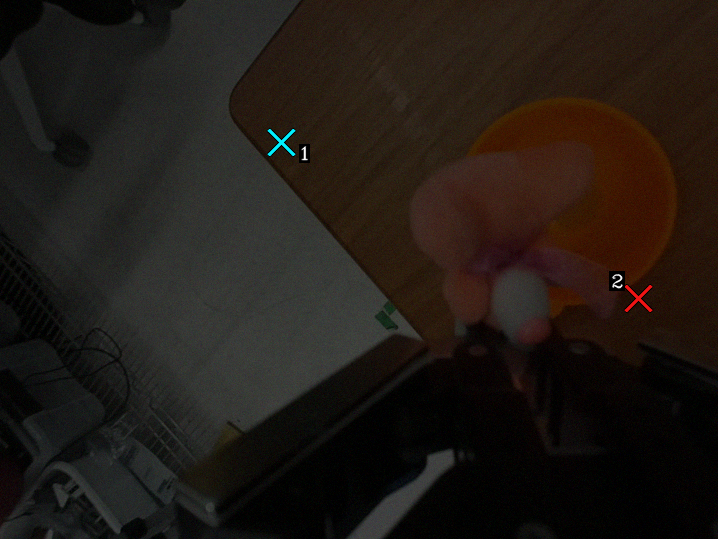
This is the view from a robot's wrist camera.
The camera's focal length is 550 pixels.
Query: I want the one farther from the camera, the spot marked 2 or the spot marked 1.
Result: the spot marked 1
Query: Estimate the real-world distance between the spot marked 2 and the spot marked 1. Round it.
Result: 20 cm
